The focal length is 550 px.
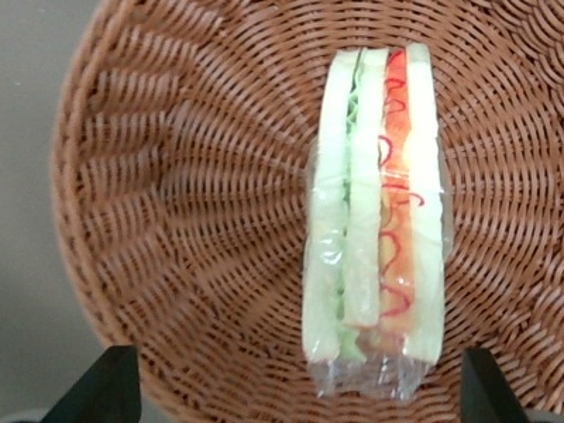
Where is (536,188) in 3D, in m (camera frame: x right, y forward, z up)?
(0.132, 0.272, 0.012)

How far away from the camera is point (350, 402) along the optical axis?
30.2 centimetres

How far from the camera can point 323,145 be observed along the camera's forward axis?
0.23 metres

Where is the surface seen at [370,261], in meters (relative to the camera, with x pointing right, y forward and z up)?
(0.032, 0.194, -0.018)

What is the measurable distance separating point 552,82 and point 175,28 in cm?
19.0

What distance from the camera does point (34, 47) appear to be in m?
0.32

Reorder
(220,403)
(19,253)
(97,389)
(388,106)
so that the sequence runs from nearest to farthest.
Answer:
(97,389), (388,106), (220,403), (19,253)

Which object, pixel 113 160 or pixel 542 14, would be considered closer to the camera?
pixel 542 14

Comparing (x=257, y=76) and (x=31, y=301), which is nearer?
(x=257, y=76)

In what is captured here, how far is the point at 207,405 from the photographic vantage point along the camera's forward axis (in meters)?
0.29

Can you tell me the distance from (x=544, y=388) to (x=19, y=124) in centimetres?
31.9

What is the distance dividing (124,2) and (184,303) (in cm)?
15.9

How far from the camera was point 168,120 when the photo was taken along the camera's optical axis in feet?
0.99

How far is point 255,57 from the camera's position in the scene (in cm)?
28.4

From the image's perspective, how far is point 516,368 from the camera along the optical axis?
27.3 centimetres

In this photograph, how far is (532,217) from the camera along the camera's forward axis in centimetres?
27.5

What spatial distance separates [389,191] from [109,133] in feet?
0.49

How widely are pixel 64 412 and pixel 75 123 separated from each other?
172 millimetres

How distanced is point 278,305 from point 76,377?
5.52 inches

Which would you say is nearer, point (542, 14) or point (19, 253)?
point (542, 14)

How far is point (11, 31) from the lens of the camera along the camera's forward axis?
0.32 metres

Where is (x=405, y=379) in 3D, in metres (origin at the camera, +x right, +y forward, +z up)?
(0.043, 0.189, -0.058)

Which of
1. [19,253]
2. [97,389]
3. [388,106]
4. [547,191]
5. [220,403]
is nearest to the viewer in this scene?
[97,389]
